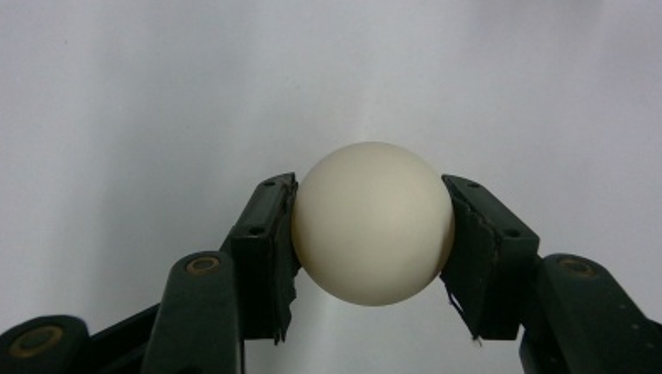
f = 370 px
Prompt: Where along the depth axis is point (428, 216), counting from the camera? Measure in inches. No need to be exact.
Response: It's about 3 inches away.

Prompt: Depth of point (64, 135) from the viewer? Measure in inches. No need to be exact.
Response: That's 7 inches.

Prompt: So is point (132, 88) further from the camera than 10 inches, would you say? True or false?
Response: False.

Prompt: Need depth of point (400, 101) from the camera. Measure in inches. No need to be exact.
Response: About 7 inches from the camera.

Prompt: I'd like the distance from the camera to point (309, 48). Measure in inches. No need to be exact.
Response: It's roughly 7 inches from the lens.

